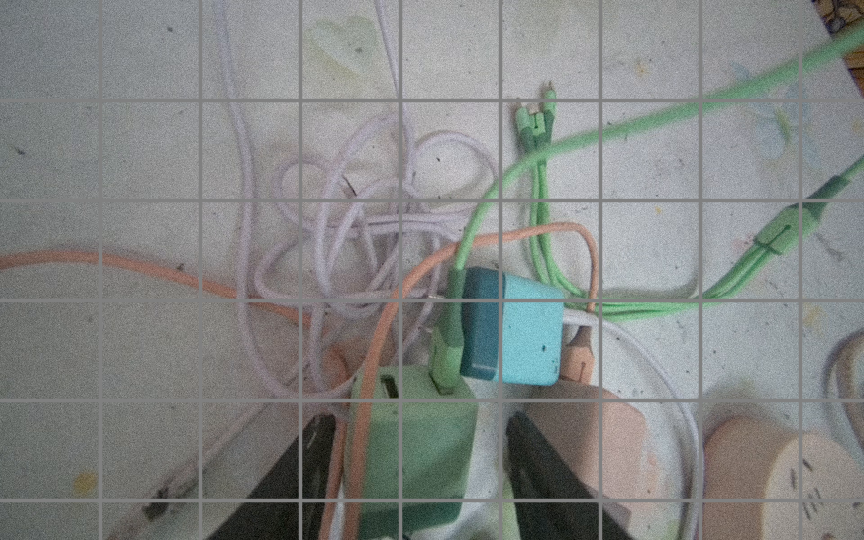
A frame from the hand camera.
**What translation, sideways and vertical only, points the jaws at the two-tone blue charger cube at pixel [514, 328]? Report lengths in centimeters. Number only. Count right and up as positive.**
[+3.9, +1.0]

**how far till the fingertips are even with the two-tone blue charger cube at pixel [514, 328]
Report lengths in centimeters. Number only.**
3.6

